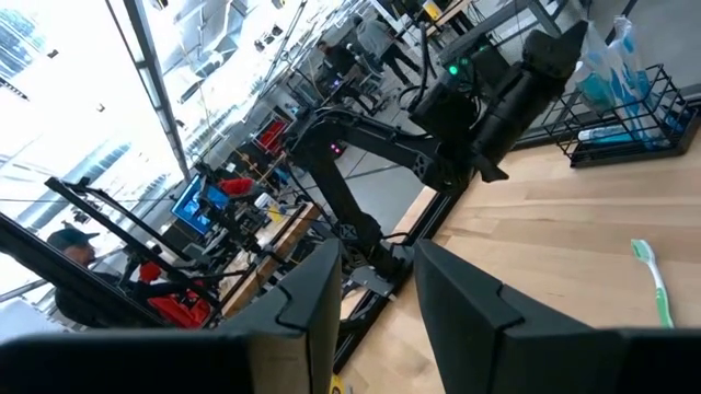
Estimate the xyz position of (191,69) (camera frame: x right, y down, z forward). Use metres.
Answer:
(-2.155, -1.710, 4.835)

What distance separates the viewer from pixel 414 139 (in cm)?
51.7

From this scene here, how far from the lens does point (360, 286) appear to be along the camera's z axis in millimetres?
864

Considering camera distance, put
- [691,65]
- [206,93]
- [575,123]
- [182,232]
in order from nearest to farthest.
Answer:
[575,123] < [691,65] < [182,232] < [206,93]

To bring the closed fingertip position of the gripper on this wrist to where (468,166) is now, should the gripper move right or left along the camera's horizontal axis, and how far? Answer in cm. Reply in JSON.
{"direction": "right", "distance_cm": 15.2}

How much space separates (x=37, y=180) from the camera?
3.965 meters

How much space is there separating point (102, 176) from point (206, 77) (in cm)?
191.9

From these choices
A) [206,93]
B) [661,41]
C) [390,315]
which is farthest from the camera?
[206,93]

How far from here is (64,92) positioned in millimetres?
3341

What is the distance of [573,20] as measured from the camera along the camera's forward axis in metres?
3.164

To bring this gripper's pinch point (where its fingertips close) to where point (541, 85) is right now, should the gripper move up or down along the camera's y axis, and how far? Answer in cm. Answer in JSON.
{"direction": "up", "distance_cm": 14.8}

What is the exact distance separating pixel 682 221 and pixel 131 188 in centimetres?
549.1

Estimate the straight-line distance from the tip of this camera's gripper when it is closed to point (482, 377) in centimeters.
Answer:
4.8

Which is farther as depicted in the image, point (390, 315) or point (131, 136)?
point (131, 136)

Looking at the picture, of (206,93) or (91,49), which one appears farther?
(206,93)

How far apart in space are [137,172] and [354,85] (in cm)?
324.7

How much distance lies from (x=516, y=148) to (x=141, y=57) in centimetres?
337.1

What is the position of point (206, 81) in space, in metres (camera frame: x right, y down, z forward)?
(-2.017, -1.603, 5.021)

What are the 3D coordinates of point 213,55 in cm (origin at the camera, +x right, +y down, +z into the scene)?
(-188.7, -193.9, 492.2)

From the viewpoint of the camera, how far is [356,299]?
83.5cm

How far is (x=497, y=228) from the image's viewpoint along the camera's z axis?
0.653 meters

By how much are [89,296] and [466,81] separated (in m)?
0.656

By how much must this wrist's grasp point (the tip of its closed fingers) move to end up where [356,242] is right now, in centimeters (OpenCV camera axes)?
(0.6, 8.0, 61.7)

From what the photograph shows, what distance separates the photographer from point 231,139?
16.958ft

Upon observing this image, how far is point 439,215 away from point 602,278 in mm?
401

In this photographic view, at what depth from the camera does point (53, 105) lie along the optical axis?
3.387 m
